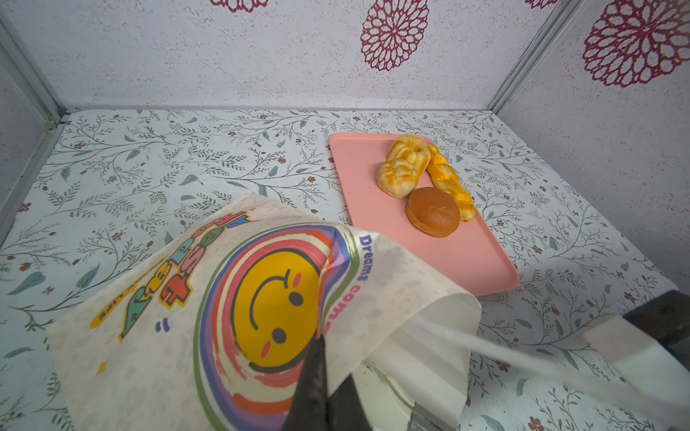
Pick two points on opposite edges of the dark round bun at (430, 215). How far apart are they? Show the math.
Physical size: about 8.1 cm
Opposite edges: (423, 231), (443, 191)
Size in the image = sqrt((443 - 423)^2 + (231 - 191)^2) = 45 px
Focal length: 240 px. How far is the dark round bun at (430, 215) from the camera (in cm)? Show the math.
Depth = focal length * physical size / size in the image = 240 * 8.1 / 45 = 43.2 cm
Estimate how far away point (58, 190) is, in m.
0.377
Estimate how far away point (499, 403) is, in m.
0.307
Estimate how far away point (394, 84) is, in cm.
68.4
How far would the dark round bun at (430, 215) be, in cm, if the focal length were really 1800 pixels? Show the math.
Depth = focal length * physical size / size in the image = 1800 * 8.1 / 45 = 324.0 cm
